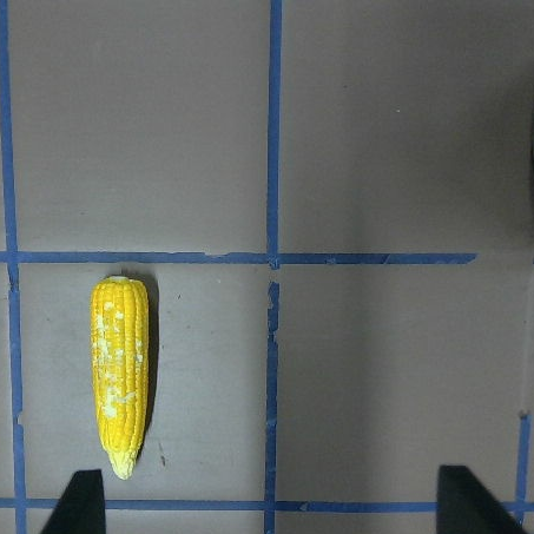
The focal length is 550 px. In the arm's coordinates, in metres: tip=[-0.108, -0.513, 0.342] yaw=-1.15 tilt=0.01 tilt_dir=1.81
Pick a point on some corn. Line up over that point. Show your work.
Corn: pixel (119, 297)
Going straight down, the gripper lands at: (241, 309)
Offset right in the picture ≈ -0.104 m
Offset up in the picture ≈ 0.015 m
Picture right, in the arm's axes = (cos(yaw), sin(yaw)) = (cos(-1.15), sin(-1.15)) = (0.408, -0.913)
Picture up, in the arm's axes = (-sin(yaw), cos(yaw)) = (0.913, 0.408)
Move = offset right * picture right + offset up * picture up = -0.104 * (0.408, -0.913) + 0.015 * (0.913, 0.408) = (-0.029, 0.101) m
New position = tip + move = (-0.108, -0.513) + (-0.029, 0.101) = (-0.137, -0.412) m
Length of the move = sqrt((-0.029)^2 + 0.101^2) = 0.105 m
Lined up before the move (within 0.02 m)? 0.105 >= 0.02, so no
